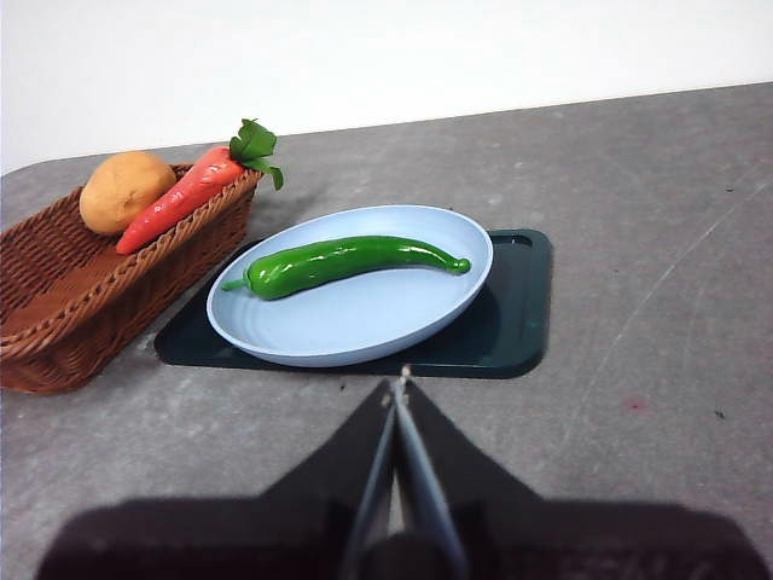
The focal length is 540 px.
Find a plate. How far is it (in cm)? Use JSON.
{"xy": [352, 319], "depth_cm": 36.8}
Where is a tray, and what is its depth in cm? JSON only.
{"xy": [513, 328], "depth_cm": 33.1}
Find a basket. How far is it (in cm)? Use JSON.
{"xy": [98, 303], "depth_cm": 33.5}
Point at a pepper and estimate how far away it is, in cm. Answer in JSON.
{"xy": [344, 261], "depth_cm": 40.0}
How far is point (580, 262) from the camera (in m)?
0.385
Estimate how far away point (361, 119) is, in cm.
74.9
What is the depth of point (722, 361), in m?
0.284
